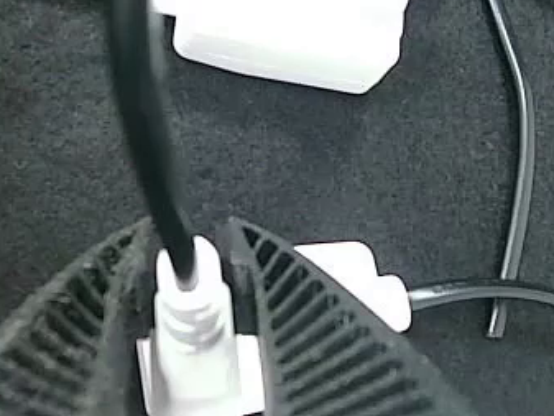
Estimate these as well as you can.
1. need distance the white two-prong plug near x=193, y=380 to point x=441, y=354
7.1 centimetres
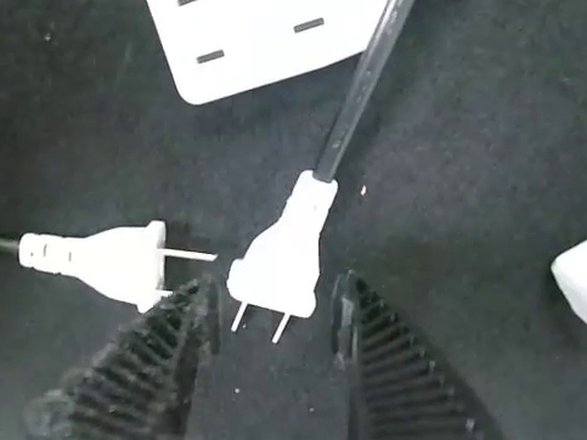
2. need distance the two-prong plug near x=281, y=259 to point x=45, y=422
7.1 centimetres
